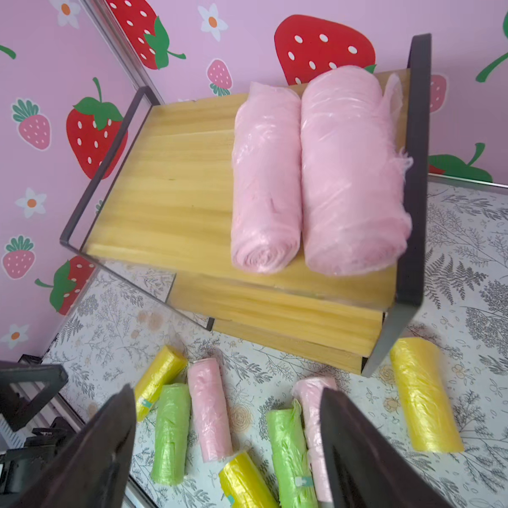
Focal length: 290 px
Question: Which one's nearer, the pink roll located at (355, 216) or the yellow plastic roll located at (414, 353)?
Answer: the pink roll

